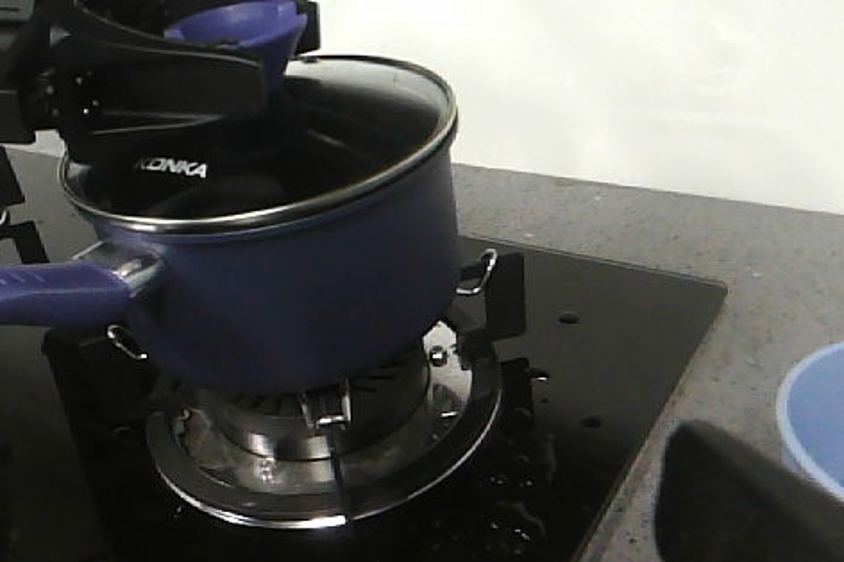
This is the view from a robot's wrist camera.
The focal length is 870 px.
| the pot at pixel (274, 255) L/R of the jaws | Left. |
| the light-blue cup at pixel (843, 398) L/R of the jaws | Right. |
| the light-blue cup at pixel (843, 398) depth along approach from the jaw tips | 14.1 cm. |
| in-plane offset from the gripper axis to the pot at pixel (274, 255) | 2.2 cm left; 4.0 cm down. |
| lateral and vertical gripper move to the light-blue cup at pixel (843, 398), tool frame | 15.7 cm right; 6.8 cm down. |
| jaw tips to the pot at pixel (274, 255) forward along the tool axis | 19.5 cm. |
